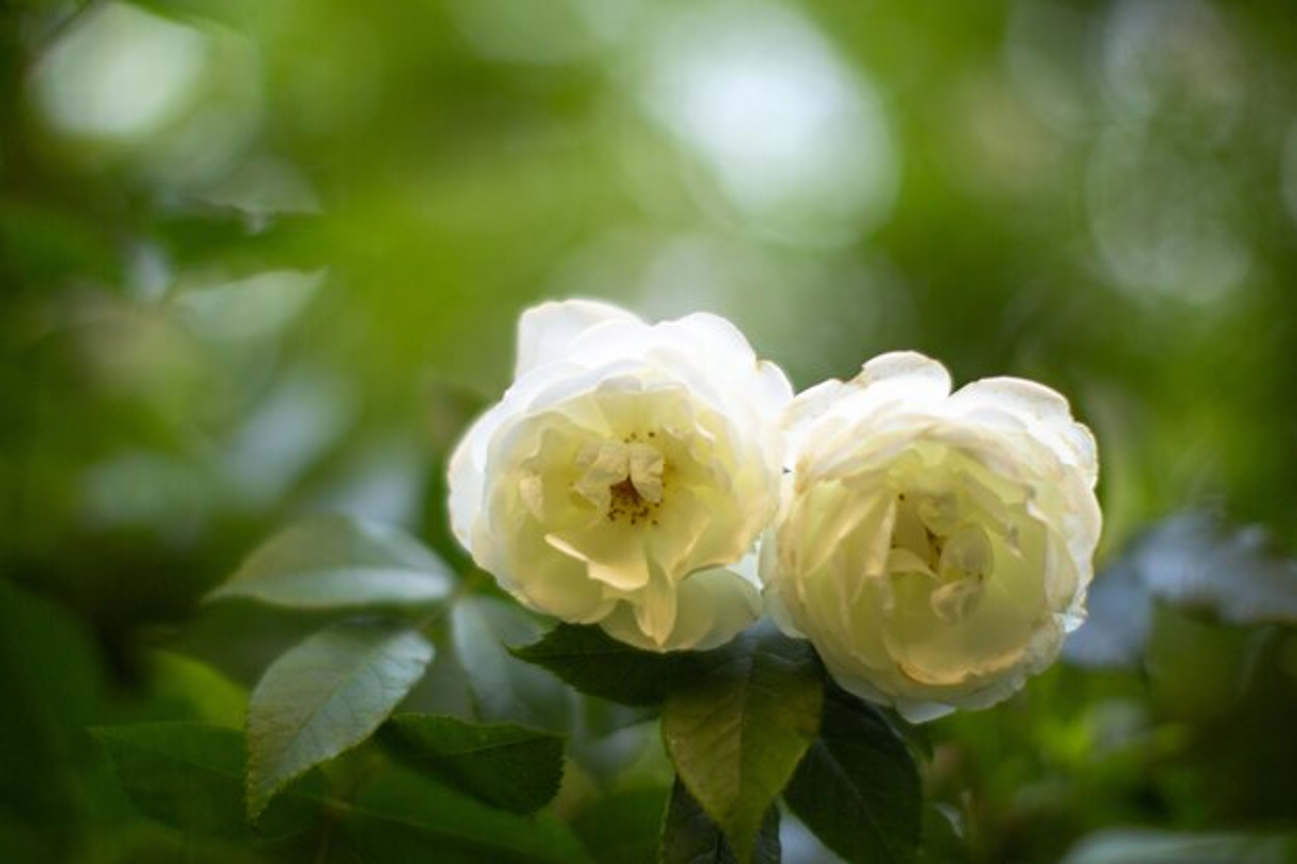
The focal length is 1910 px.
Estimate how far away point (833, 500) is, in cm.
36.7
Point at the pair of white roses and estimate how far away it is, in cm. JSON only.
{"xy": [804, 481], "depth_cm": 36.5}
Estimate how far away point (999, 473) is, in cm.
35.8
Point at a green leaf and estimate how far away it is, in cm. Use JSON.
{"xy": [340, 568], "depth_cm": 44.6}
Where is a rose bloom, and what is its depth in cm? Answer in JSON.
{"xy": [935, 531], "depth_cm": 37.3}
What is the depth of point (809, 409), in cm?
37.3
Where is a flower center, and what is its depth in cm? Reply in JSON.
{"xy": [941, 554], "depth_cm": 37.4}
